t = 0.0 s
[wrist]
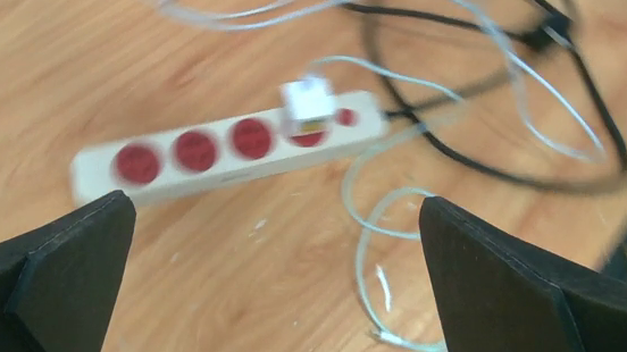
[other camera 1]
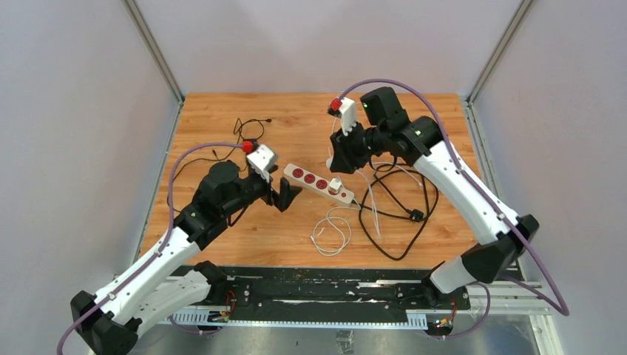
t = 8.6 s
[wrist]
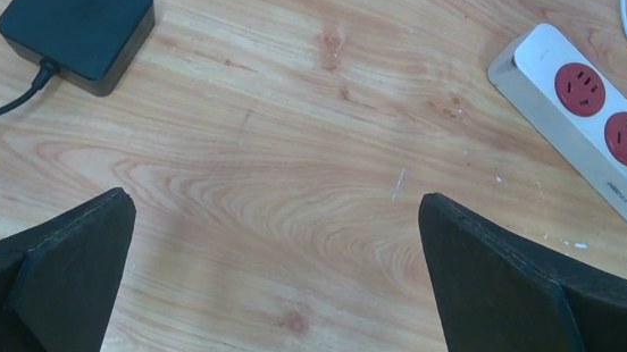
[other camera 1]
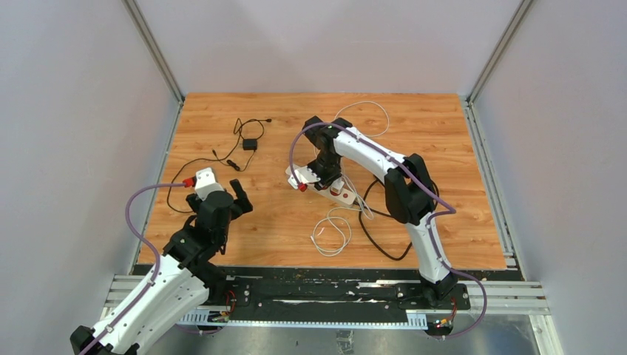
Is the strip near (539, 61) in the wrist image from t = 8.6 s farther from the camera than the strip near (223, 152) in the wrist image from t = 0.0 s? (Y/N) N.
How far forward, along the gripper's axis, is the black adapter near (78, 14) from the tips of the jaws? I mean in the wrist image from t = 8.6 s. 0.134 m.
